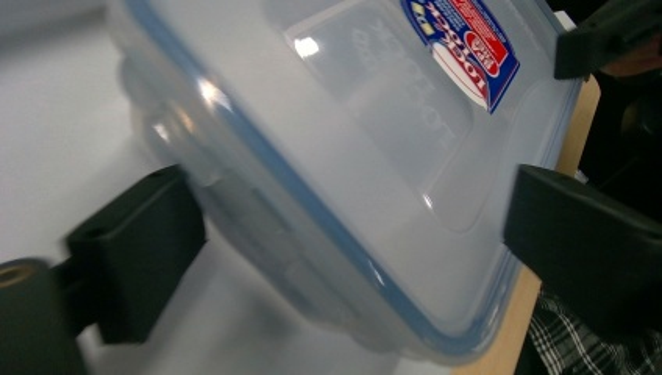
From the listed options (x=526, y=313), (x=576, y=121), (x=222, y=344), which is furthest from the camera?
(x=576, y=121)

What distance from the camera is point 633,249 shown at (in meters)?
0.062

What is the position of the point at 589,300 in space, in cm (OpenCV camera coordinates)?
(5.5, 2.4, 7.1)

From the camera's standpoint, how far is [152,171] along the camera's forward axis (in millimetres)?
127

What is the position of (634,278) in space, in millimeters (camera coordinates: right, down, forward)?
(56, 17, 62)

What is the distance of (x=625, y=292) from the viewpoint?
0.064 m

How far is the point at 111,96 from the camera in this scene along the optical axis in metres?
0.130

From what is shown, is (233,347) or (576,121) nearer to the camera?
(233,347)

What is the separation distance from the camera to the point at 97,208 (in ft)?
0.376

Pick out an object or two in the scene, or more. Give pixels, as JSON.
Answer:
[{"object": "container", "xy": [328, 157]}]

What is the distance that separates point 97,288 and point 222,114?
0.039m

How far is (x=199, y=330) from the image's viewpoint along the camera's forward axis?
4.57 inches

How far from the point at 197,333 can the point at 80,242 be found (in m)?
0.070

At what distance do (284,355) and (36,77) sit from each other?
5.31 inches

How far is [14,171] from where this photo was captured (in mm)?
108

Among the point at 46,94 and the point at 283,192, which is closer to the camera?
the point at 283,192

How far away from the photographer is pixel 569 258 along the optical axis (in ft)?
0.248
